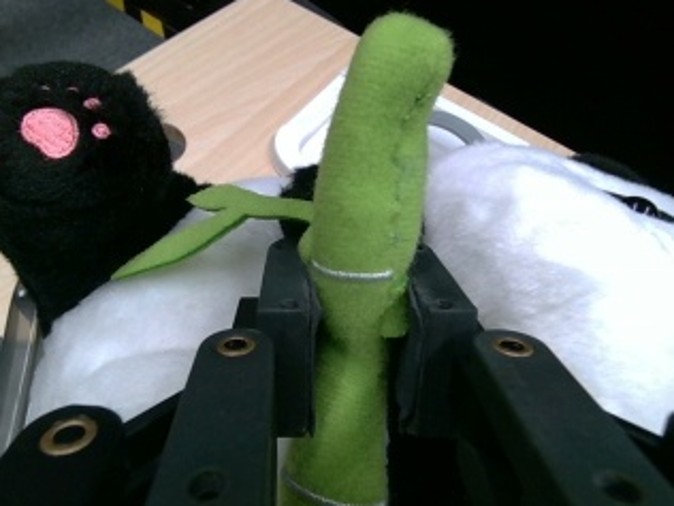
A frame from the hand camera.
Query: How far from the camera would you say the surface at (404, 129) is? Reply in plain English.
Result: Somewhere near 77 millimetres.
Query: So how far away from us is the surface at (271, 280) in this picture? Reply in plain English.
Result: About 85 millimetres.
Query: When you look at this photo, can you tell me which of the two, the surface at (276, 80) or the surface at (301, 372), is positioned farther away from the camera that took it? Reply in plain English.
Result: I'd go with the surface at (276, 80).
Query: Give me the range from the camera to the surface at (348, 176). Reply in plain English.
Result: Roughly 78 millimetres from the viewpoint.
Query: Of the surface at (431, 370) and the surface at (242, 48), which is a longer way from the camera? Reply in plain English.
Result: The surface at (242, 48) sits farther back.
Query: How far does the surface at (431, 370) sit from the surface at (242, 48)? Reply in plain English.
Result: Straight line: 435 millimetres.
